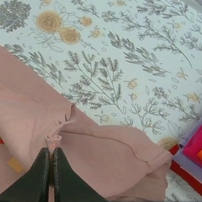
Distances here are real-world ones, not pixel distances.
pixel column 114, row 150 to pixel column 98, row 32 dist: 0.202 m
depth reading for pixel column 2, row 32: 0.405 m
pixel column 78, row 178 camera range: 0.098 m
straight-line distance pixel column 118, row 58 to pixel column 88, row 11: 0.096 m
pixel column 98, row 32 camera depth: 0.435 m
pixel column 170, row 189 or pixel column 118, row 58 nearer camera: pixel column 170, row 189
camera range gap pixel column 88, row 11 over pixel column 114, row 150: 0.135 m
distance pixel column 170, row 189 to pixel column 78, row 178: 0.287 m
